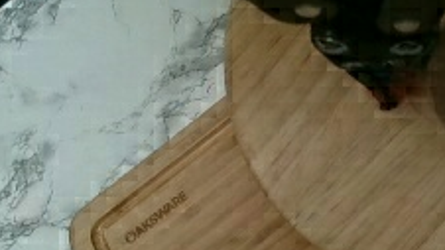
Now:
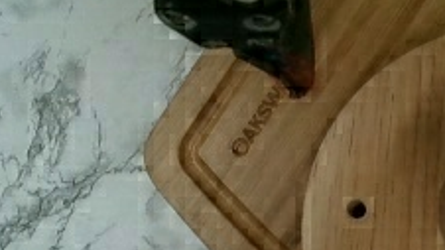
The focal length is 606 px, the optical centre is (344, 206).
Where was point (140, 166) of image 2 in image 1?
[68, 227]
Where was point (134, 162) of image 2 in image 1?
[65, 223]
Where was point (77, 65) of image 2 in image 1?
[51, 148]
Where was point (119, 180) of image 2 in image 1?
[51, 231]
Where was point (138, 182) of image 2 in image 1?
[63, 236]
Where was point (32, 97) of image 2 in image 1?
[14, 158]
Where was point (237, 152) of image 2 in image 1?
[127, 240]
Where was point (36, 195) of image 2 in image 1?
out of view
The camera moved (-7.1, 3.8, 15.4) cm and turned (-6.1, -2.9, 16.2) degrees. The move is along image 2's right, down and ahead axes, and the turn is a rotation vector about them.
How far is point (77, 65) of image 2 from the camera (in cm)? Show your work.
In image 1: (51, 148)
Lens distortion: small
Without the rotation = (51, 148) rotated by (6.1, 2.9, -16.2) degrees = (72, 164)
Disparity in y = 164 - 65 = 99 px
Pixels from centre = 164 - 206 = -42 px
Depth = (focal length × move down - pixels from centre × move ahead) / disparity = (606 × 3.8 - (-42) × 15.4) / 99 = (2302.8 - (-646.8)) / 99 = 2949.6 / 99 = 29.8 cm
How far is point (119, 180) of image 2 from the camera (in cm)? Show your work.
In image 1: (51, 231)
Lens distortion: small
Without the rotation = (51, 231) rotated by (6.1, 2.9, -16.2) degrees = (98, 242)
Disparity in y = 242 - 180 = 62 px
Pixels from centre = 242 - 206 = 36 px
Depth = (focal length × move down - pixels from centre × move ahead) / disparity = (606 × 3.8 - 36 × 15.4) / 62 = (2302.8 - 554.4) / 62 = 1748.4 / 62 = 28.2 cm
